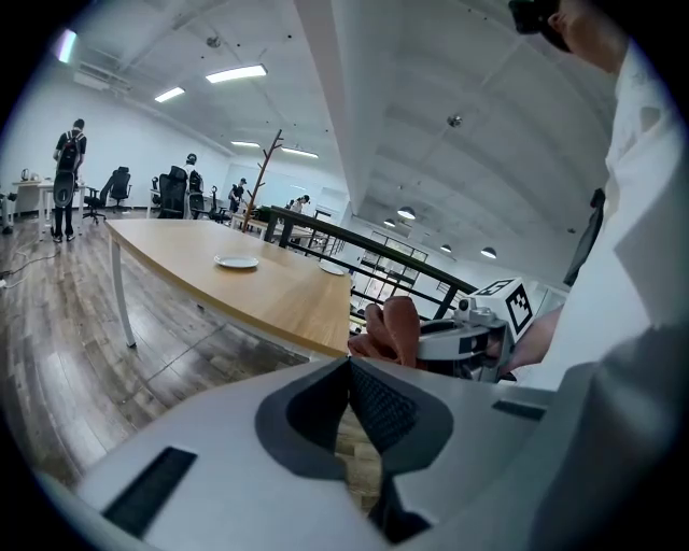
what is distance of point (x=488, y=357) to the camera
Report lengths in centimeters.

The camera is 16 cm from point (x=488, y=357).

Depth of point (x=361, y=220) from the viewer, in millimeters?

Depth: 6116 mm.

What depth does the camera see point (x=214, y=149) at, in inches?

I'd say 156 in.

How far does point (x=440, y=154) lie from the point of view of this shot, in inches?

I'd say 106 in.

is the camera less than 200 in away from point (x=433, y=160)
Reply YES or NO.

YES.

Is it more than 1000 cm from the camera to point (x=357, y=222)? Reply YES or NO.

NO.

